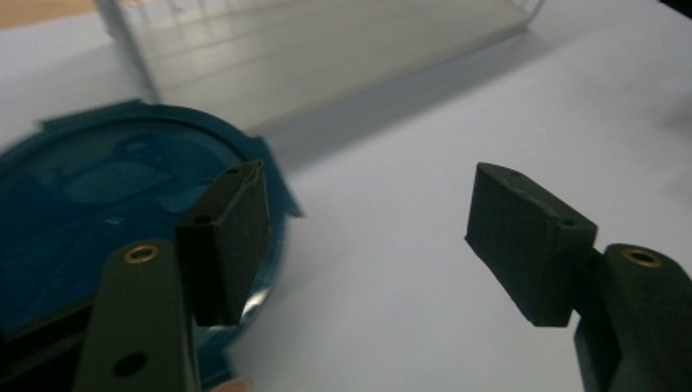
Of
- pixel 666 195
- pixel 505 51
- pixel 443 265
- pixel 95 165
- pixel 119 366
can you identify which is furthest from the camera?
pixel 505 51

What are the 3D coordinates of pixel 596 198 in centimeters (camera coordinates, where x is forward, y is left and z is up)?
(28.5, -20.3, -0.2)

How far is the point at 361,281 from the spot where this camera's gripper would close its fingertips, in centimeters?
12.9

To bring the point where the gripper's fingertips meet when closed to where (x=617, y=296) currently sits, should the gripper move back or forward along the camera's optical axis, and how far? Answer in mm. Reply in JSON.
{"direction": "back", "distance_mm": 45}

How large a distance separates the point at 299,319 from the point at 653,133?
0.373 m

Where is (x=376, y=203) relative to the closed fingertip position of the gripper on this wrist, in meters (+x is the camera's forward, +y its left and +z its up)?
(0.148, -0.017, -0.010)

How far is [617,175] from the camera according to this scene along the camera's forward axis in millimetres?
302

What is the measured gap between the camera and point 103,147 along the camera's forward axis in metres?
0.178

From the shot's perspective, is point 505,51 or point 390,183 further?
point 505,51

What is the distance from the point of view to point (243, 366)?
188mm

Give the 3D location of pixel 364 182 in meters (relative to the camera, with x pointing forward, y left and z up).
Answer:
(0.264, -0.014, 0.011)

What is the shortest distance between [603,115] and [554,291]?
1.132 ft

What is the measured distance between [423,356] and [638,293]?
0.162 meters

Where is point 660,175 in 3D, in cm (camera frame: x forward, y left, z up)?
(30.9, -27.6, 1.8)

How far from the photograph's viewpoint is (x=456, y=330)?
0.215 metres

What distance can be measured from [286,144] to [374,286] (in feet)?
0.413

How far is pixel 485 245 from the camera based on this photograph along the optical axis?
10.1 centimetres

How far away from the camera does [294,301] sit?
0.690 ft

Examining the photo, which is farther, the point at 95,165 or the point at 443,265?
the point at 443,265

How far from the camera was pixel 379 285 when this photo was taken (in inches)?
8.79

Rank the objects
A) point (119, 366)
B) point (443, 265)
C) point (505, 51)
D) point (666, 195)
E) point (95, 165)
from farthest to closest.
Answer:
point (505, 51) → point (666, 195) → point (443, 265) → point (95, 165) → point (119, 366)

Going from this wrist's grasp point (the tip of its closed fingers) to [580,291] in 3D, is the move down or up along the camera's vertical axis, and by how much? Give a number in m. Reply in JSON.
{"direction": "down", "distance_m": 0.025}

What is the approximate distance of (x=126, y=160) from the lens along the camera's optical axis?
17.9 centimetres

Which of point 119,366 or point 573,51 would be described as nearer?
point 119,366

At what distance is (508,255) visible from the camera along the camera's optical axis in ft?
0.297

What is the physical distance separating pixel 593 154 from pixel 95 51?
0.439 meters

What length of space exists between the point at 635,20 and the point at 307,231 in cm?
51.0
